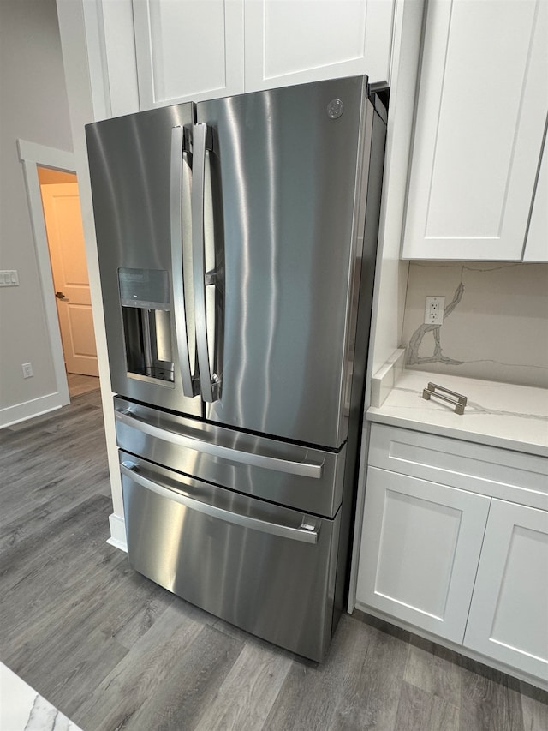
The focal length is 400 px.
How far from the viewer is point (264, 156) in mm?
1066

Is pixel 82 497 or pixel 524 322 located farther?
pixel 82 497

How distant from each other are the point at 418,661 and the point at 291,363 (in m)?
1.24

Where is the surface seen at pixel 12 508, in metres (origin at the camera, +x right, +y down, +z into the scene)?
(-1.51, 0.83, 2.30)

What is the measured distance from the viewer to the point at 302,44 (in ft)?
3.90

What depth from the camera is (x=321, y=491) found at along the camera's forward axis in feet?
4.08

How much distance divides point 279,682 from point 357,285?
1.38m

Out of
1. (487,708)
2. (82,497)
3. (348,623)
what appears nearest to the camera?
(487,708)

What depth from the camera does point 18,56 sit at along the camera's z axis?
2998 mm

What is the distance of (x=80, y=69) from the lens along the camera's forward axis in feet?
4.69

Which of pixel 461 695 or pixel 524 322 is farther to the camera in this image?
pixel 524 322

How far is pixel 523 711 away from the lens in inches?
51.9

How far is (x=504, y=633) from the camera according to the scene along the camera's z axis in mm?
1332

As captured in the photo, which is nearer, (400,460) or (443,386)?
(400,460)

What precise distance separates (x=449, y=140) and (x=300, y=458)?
114cm

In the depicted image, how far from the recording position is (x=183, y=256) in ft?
3.97

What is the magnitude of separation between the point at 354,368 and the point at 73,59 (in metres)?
1.49

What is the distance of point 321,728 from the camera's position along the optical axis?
1262 millimetres

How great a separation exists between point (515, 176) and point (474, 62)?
37 cm

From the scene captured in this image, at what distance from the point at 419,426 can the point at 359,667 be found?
0.93 metres

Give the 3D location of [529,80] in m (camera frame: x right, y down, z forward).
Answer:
(0.75, -0.84, 1.18)

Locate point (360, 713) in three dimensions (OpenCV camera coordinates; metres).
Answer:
(0.28, 1.14, 1.31)

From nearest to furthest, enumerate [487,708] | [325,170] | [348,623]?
[325,170]
[487,708]
[348,623]
